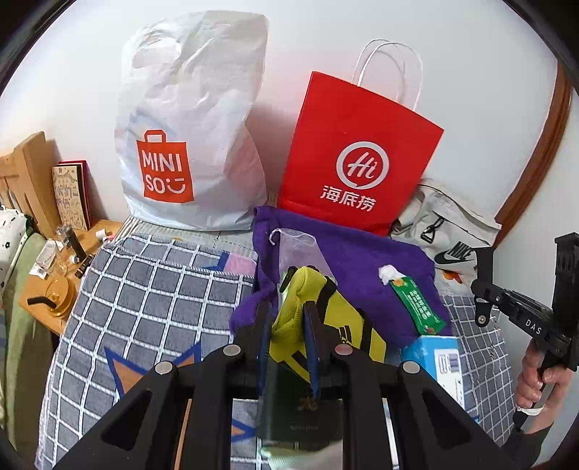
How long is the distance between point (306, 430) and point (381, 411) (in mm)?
155

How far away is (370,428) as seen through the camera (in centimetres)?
4.1

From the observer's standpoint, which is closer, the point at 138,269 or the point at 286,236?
the point at 138,269

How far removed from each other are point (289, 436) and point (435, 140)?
432mm

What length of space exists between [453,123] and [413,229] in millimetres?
276

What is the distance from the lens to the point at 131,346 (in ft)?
0.670

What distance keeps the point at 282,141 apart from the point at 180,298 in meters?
0.334

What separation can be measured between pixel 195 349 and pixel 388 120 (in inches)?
15.71

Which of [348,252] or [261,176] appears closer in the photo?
[261,176]

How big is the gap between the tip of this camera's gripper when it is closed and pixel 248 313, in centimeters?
12.6

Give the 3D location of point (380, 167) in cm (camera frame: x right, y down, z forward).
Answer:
(14.9, -13.2, 31.2)

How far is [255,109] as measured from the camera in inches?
13.88

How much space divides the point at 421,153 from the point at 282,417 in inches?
15.66

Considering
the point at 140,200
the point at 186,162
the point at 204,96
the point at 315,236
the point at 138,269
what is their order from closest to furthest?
the point at 204,96 < the point at 186,162 < the point at 138,269 < the point at 140,200 < the point at 315,236

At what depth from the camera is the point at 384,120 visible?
25.7 cm

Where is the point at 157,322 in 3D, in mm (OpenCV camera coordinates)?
(-163, 91, 239)

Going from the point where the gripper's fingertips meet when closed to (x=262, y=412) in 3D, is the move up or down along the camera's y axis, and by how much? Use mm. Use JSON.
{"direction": "down", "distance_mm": 111}

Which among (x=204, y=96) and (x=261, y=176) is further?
(x=261, y=176)

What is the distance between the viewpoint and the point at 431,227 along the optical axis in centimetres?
39.1

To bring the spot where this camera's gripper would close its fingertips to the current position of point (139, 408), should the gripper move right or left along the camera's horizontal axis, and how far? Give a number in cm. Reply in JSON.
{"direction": "left", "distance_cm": 4.5}

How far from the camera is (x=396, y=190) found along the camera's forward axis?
0.340 metres

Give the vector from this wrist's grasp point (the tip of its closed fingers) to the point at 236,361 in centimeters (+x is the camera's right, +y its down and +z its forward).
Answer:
(-1.7, 0.5, -5.9)

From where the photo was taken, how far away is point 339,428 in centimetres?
15.6

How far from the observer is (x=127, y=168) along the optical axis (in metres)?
0.251

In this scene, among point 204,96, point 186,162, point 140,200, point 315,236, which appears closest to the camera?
point 204,96

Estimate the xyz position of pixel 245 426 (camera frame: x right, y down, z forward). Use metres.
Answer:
(-0.044, 0.192, 0.185)

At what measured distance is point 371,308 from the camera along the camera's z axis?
1.073 ft
